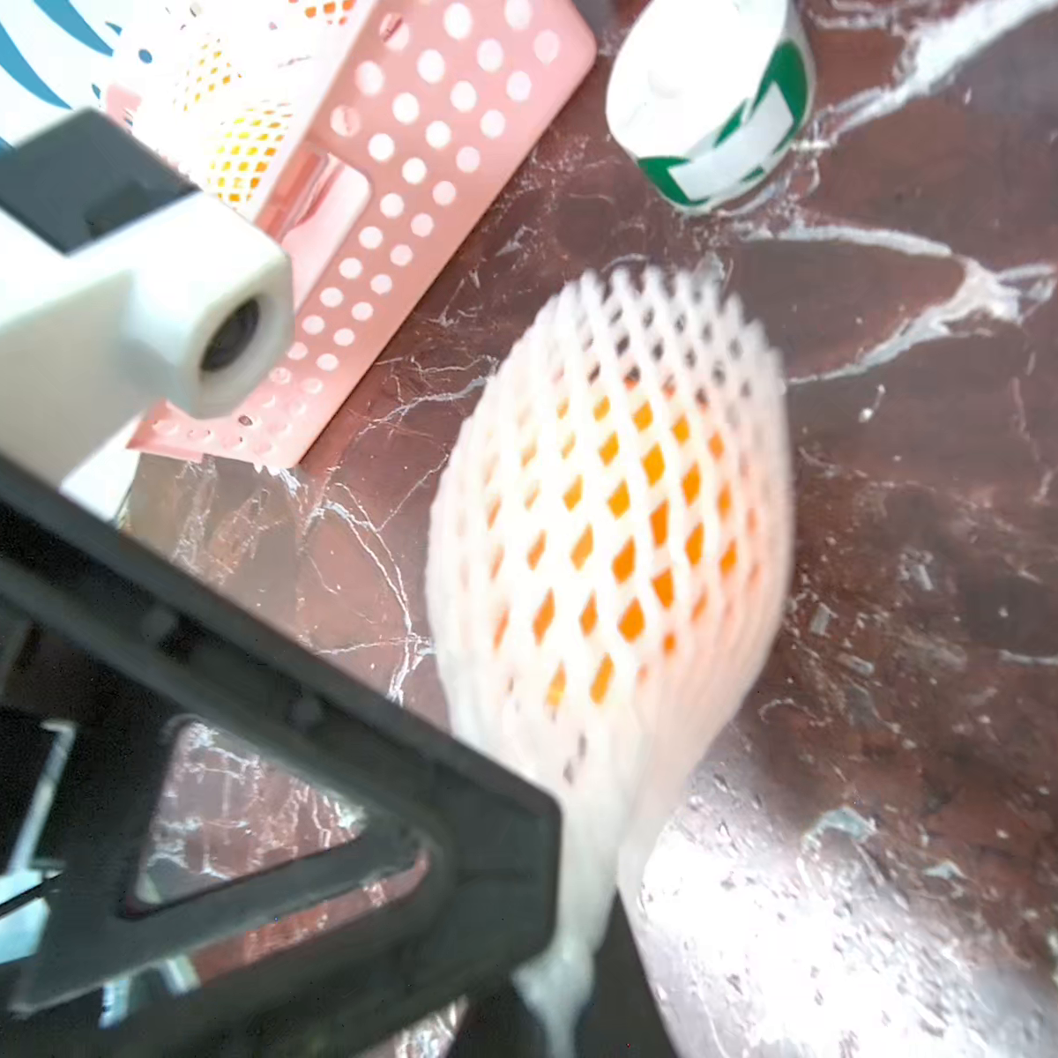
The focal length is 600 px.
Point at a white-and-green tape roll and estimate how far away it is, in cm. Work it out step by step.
Pixel: (714, 100)
Opposite edges: (606, 106), (811, 106)
Size in the image = 811 − 606 = 205 px
Real size ≈ 5.8 cm
Depth = focal length × real size / size in the image = 600 × 5.8 / 205 = 17.0 cm
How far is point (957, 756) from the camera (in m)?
0.125
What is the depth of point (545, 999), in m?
0.062
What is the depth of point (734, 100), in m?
0.154
